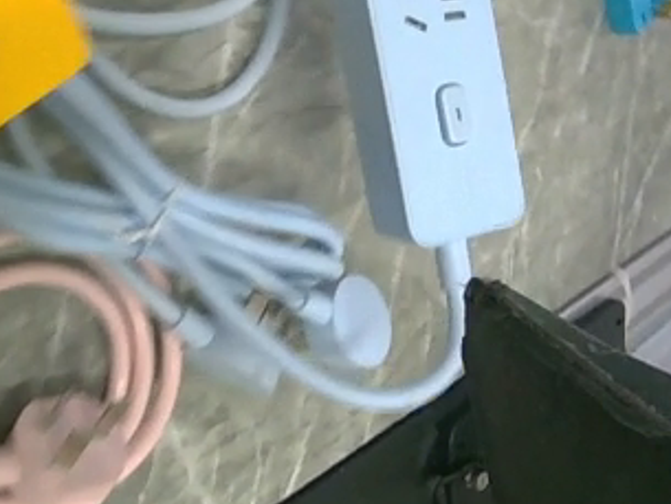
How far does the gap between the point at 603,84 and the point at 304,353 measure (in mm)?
301

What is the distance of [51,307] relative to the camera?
275 millimetres

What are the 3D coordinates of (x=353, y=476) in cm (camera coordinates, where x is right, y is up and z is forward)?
(0.7, -10.3, 41.0)

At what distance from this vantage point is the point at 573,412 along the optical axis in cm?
10.3

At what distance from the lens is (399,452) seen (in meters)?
0.43

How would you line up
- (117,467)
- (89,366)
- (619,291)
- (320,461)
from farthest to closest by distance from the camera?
(619,291), (320,461), (89,366), (117,467)

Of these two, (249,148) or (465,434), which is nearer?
(249,148)

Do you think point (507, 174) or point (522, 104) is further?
point (522, 104)

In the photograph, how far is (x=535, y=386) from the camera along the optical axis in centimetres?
11.6

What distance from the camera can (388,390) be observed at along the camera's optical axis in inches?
15.76

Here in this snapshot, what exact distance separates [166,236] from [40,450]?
0.07 meters

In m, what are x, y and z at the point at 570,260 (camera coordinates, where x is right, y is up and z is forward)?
(0.143, -0.005, 0.545)

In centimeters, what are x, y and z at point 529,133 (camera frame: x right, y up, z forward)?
(10.5, 6.6, 48.3)

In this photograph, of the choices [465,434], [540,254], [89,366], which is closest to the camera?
[89,366]

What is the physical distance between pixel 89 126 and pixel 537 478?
18.1 cm

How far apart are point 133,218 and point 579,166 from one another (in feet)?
1.15

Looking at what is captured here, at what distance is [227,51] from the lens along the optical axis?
31.1cm

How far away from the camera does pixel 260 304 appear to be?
1.018 feet

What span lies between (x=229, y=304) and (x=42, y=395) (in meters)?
0.07

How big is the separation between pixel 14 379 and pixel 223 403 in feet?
0.31

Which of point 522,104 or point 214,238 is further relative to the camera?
point 522,104

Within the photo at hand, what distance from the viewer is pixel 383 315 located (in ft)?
1.14

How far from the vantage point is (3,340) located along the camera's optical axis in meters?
0.26
